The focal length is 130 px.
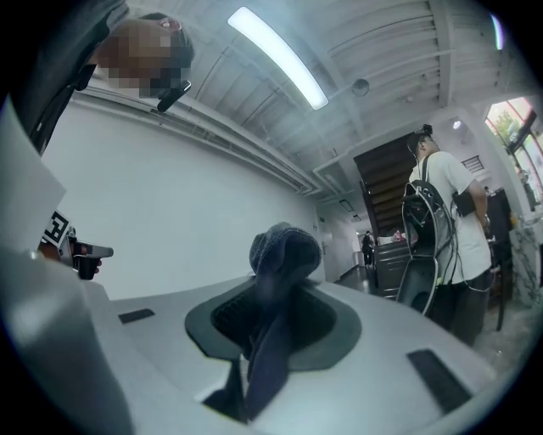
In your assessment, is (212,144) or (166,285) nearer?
(166,285)

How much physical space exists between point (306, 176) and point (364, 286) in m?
2.651

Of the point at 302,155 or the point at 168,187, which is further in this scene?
the point at 302,155

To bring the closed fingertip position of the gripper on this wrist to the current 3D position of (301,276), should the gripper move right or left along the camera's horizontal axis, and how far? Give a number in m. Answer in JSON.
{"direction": "right", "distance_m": 0.029}

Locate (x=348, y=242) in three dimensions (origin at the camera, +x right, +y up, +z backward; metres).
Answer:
(2.679, -1.055, -4.225)

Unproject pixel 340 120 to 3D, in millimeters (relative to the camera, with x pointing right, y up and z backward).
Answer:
(956, 1337, -1494)

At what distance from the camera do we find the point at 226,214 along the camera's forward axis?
1426 millimetres

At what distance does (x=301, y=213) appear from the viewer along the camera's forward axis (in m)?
2.641

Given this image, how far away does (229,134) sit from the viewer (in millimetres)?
1342

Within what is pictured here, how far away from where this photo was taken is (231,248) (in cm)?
135.0

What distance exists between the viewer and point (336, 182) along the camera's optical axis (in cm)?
254.6

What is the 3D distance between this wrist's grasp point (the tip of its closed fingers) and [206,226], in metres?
1.310

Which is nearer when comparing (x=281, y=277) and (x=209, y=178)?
(x=281, y=277)

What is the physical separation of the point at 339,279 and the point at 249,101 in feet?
14.340

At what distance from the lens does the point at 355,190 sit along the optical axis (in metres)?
2.947

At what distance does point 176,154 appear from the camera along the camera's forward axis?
3.764ft

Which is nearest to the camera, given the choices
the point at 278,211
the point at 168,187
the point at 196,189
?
the point at 168,187

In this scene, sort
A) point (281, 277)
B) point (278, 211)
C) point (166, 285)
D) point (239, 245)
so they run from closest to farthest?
1. point (281, 277)
2. point (166, 285)
3. point (239, 245)
4. point (278, 211)

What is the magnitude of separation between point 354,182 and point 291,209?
1625 mm

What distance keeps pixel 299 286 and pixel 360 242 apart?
16.720 feet

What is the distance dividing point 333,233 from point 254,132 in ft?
11.206

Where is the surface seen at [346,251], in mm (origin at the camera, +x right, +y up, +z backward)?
(2500, -1330, -4010)

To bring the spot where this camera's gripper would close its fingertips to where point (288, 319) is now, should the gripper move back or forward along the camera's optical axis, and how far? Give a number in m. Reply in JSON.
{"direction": "back", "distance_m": 0.020}

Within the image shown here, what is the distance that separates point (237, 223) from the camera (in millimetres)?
1506

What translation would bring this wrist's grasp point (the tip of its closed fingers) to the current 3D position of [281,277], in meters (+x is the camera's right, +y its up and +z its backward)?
(0.012, 0.004, 0.014)

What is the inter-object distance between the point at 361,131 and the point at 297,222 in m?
1.861

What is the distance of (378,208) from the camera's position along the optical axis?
2.479 metres
